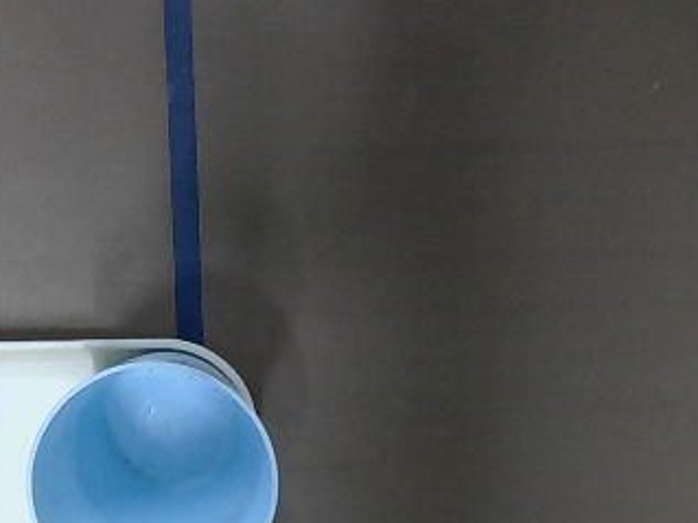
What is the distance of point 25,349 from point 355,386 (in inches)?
4.93

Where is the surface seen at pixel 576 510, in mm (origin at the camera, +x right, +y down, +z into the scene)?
(89, 98, 402)

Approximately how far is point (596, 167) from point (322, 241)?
104 mm

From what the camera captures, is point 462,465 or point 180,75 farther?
point 462,465

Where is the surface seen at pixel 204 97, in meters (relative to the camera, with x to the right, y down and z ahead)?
(-0.052, -0.059, 0.372)

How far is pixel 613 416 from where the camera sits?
15.76 inches

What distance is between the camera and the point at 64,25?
36.4 cm

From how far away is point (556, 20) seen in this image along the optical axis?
15.18 inches

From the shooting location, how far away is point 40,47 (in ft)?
1.192

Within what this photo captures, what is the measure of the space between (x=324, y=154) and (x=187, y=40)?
64 millimetres

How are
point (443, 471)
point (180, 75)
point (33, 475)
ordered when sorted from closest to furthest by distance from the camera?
point (33, 475), point (180, 75), point (443, 471)

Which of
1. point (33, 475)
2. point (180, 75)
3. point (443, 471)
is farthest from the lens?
point (443, 471)

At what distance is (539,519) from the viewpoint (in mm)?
400

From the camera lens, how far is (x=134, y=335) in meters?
0.376

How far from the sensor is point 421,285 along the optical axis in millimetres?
387

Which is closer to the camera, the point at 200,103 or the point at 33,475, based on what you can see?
the point at 33,475

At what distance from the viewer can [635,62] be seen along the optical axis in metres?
0.390

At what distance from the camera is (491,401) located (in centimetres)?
39.4

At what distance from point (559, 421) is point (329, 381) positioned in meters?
0.090

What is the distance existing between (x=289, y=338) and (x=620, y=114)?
145 mm

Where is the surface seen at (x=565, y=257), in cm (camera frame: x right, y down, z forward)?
(8.0, -0.1, 39.3)

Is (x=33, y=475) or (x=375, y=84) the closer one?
(x=33, y=475)

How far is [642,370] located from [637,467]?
0.125 feet
